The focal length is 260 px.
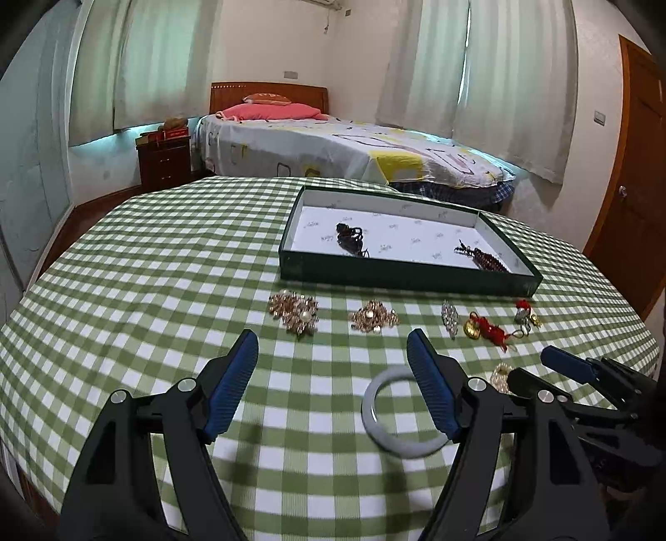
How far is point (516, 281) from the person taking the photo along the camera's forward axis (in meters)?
0.255

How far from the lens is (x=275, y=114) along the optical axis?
1804 mm

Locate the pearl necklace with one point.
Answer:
(502, 377)

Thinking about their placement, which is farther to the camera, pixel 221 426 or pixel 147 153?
pixel 147 153

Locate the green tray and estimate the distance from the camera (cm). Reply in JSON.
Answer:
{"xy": [400, 277], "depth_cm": 25.2}

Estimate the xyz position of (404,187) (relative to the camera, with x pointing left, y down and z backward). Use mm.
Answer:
(-207, -237, -709)

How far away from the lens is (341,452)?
12.5 cm

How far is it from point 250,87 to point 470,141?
2045 mm

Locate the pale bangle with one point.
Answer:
(402,412)

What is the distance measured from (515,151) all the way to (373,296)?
175.3 centimetres

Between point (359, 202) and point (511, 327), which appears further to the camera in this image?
point (359, 202)

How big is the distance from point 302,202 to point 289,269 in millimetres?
188

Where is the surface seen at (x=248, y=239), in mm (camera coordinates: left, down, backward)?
(108, -37, -314)

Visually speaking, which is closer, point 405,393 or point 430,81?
point 405,393

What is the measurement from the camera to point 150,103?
140.7 centimetres

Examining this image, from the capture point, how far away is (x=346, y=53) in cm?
208.3

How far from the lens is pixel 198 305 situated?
211 millimetres

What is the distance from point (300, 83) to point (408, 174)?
2.458m

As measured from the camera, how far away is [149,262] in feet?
0.828

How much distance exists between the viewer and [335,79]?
234.3cm
